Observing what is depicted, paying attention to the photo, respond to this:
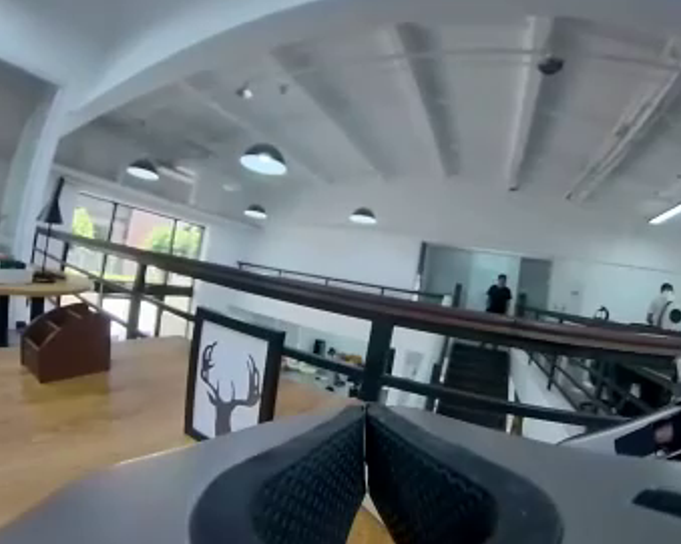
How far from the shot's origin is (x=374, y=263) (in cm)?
620.0

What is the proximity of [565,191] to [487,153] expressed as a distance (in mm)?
1850

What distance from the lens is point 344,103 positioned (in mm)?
4259

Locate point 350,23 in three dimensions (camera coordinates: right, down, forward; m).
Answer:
(0.033, -1.125, 1.131)

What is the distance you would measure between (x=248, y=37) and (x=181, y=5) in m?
1.109

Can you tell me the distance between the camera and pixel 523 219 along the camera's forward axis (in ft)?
17.291

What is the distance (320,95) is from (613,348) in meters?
4.451

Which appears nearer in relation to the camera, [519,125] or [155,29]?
[155,29]

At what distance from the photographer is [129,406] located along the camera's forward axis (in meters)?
0.450

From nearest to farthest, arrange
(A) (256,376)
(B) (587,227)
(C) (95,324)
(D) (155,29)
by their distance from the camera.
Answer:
(A) (256,376), (C) (95,324), (D) (155,29), (B) (587,227)

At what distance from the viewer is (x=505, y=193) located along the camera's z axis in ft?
17.860

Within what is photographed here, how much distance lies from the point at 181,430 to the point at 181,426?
0.013m

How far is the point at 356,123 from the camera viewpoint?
475.5 cm

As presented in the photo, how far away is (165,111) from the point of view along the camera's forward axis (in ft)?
15.188

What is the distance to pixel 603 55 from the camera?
1987 millimetres

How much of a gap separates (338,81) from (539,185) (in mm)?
4299

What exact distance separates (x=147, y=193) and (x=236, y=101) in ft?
8.848

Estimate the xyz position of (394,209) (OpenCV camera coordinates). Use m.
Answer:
(1.133, -1.305, 6.209)

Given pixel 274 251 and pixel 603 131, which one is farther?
pixel 274 251

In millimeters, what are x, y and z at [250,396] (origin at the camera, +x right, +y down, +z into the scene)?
(-119, 164, 382)

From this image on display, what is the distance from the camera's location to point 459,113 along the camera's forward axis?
3.989 meters

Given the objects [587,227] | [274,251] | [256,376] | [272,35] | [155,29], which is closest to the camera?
[256,376]

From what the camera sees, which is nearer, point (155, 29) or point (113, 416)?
point (113, 416)
